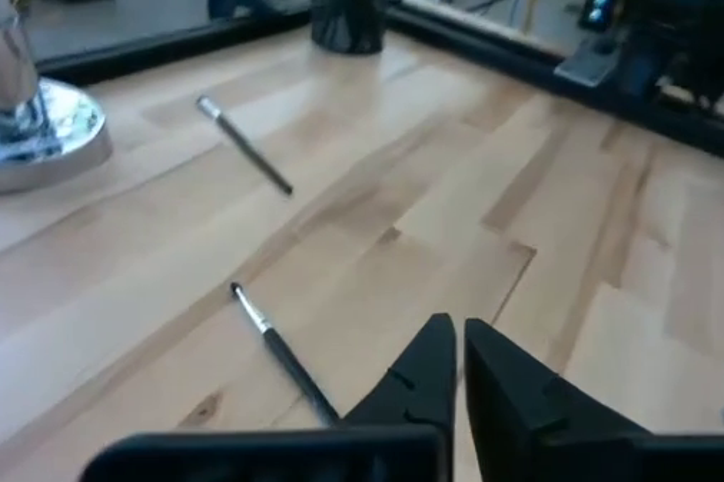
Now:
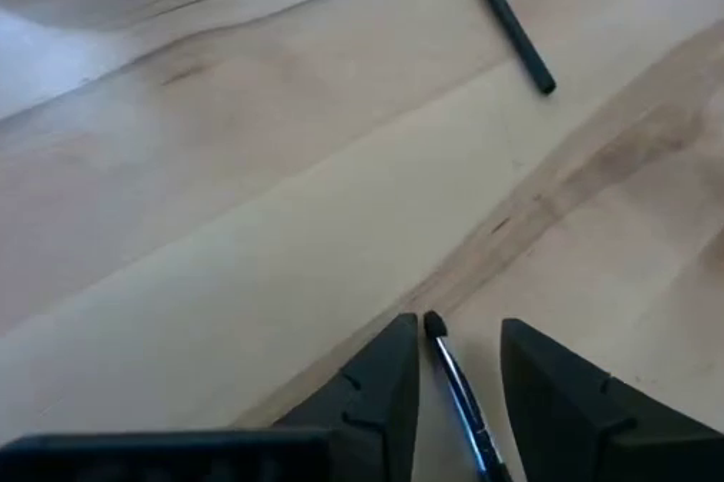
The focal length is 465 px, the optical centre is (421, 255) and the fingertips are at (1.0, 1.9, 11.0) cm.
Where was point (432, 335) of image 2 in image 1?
[234, 289]
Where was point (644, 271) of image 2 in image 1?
[346, 254]
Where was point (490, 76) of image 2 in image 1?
[256, 191]
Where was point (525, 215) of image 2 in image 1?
[280, 243]
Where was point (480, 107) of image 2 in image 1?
[252, 205]
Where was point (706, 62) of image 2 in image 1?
[380, 161]
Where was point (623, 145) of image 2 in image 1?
[334, 205]
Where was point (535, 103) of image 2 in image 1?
[282, 197]
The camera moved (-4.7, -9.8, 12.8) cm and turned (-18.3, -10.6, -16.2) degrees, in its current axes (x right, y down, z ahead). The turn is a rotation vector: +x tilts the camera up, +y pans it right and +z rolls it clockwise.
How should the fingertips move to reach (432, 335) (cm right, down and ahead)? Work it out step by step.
In image 1: (234, 289)
Lens distortion: small
Without the rotation = (234, 289) rotated by (18.3, 10.6, 16.2) degrees = (341, 100)
Parallax in y = 100 - 335 = -235 px
Pixels from centre = 100 - 255 = -155 px
Depth = (focal length × move down - pixels from centre × move ahead) / parallax = (465 × (-9.8) - (-155) × 12.8) / (-235) = (-4557 - (-1984)) / (-235) = -2573 / (-235) = 10.9 cm
Right of the camera = (x - centre x) × depth / focal length = (432 - 421) × 10.9 / 465 = 0.3 cm
Down from the camera = (y - centre y) × depth / focal length = (335 - 255) × 10.9 / 465 = 1.9 cm
From the fingertips = (right, down, depth) - fingertips = (0.3, 1.9, 10.9) - (1.0, 1.9, 11.0) = (-0.7, 0.0, -0.1) cm
If I closed now, would that point be between the fingertips? yes
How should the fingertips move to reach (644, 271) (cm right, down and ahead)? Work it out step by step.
In image 1: (346, 254)
Lens distortion: small
Without the rotation = (346, 254) rotated by (18.3, 10.6, 16.2) degrees = (456, 93)
Parallax in x = 456 - 644 = -188 px
Pixels from centre = 456 - 421 = 35 px
Depth = (focal length × move right - pixels from centre × move ahead) / parallax = (465 × (-4.7) - 35 × 12.8) / (-188) = (-2185.5 - 448) / (-188) = -2633.5 / (-188) = 14.0 cm
Right of the camera = (x - centre x) × depth / focal length = (644 - 421) × 14.0 / 465 = 6.7 cm
Down from the camera = (y - centre y) × depth / focal length = (271 - 255) × 14.0 / 465 = 0.5 cm
From the fingertips = (right, down, depth) - fingertips = (6.7, 0.5, 14.0) - (1.0, 1.9, 11.0) = (5.7, -1.4, 3.0) cm
If I closed now, would that point be between the fingertips? no
